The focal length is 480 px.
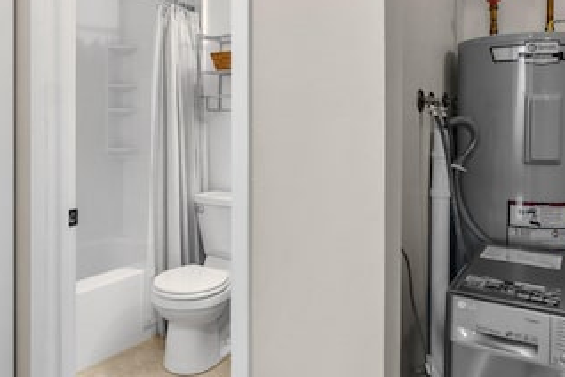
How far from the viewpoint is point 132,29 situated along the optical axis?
3.34 metres

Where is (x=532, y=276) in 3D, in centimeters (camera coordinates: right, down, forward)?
(68, 23, 145)

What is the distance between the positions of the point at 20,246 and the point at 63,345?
373mm

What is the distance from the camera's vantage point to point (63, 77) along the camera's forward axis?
154 centimetres

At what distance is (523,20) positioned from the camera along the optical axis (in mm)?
2004

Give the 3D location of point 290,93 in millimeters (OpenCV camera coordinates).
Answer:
(14, -225, 1104)

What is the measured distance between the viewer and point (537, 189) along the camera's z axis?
168 cm

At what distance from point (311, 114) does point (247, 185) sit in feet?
0.76

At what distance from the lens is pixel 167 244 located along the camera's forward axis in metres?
3.11

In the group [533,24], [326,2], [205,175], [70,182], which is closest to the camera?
[326,2]

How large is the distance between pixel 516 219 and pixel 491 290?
475 mm

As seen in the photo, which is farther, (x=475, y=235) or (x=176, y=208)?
(x=176, y=208)

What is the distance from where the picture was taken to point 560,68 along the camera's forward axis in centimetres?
161

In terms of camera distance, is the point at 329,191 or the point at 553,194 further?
the point at 553,194

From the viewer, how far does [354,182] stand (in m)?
1.06

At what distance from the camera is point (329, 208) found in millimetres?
1095

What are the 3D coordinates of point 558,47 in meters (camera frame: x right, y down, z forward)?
(0.88, -0.46, 1.60)

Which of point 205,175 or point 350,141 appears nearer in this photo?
point 350,141

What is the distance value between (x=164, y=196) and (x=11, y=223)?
1465mm

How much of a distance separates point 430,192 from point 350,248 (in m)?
0.72

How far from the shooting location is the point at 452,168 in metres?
1.74

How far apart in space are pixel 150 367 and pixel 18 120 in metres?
1.62

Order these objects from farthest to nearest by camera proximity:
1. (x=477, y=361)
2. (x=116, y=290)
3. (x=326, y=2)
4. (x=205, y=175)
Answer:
1. (x=205, y=175)
2. (x=116, y=290)
3. (x=477, y=361)
4. (x=326, y=2)
